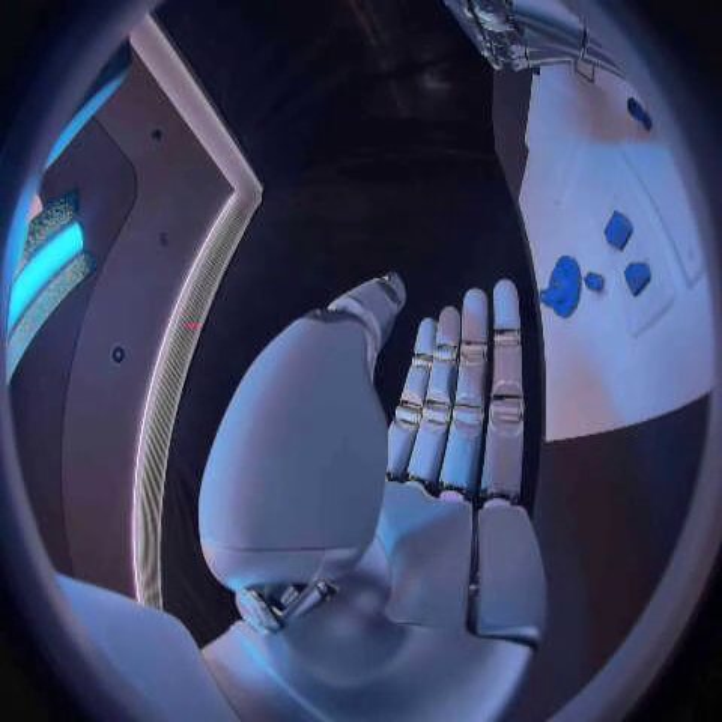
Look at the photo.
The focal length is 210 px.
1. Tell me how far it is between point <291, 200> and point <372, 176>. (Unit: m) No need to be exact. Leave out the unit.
0.62
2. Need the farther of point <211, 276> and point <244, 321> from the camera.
point <211, 276>
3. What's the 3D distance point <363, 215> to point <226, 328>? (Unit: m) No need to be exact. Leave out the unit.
0.96
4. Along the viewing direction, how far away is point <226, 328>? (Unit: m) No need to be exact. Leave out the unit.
1.10
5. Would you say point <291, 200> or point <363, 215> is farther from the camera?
point <291, 200>
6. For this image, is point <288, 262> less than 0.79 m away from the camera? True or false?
False.
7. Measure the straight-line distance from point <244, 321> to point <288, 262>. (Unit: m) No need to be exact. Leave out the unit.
0.36
